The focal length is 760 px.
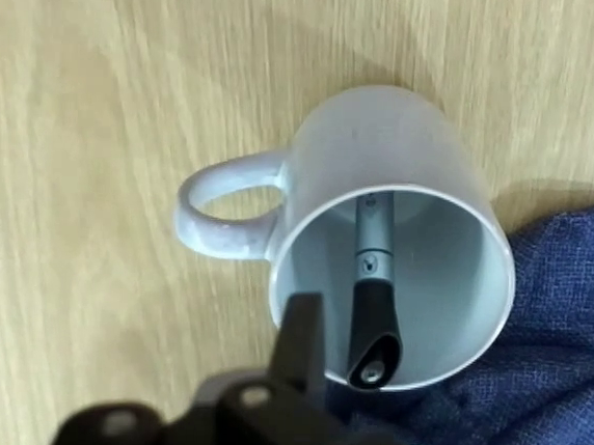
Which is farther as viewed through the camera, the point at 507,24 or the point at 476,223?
the point at 507,24

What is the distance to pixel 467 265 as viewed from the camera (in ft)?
1.011

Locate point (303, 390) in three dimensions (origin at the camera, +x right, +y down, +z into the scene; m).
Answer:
(0.001, 0.028, 0.126)

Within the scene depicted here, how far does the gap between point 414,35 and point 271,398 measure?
10.42 inches

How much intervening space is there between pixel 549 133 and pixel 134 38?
20.2cm

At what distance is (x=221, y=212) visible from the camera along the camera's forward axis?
15.35 inches

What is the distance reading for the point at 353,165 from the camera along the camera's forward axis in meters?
0.269

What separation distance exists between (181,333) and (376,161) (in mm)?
200

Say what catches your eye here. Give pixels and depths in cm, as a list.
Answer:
- pen (374,297): 28.4 cm

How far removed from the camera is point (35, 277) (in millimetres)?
409

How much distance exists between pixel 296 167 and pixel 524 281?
17.0 centimetres

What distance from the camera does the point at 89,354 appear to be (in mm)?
431

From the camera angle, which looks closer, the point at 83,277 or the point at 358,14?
the point at 358,14

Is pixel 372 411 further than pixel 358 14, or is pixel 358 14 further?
pixel 372 411

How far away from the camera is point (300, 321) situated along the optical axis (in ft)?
0.466

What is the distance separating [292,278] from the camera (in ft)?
0.964

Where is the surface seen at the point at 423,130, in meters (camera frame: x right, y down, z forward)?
(0.050, -0.037, 0.299)

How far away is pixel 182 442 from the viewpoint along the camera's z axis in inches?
4.49
